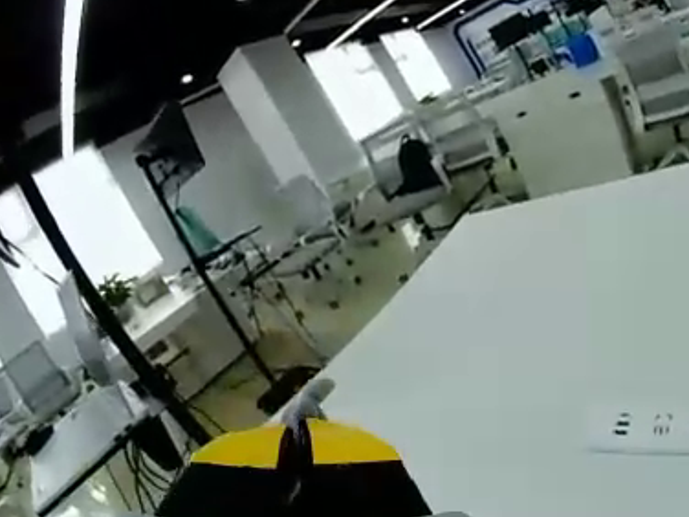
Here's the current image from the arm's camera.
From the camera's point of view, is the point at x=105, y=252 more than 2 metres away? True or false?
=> True
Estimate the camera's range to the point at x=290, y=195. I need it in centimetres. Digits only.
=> 348.3
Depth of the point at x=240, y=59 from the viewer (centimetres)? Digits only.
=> 393.0
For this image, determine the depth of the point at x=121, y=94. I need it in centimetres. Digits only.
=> 354.1
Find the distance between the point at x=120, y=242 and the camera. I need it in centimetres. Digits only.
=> 399.2
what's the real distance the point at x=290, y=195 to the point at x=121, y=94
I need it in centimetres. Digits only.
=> 234.1
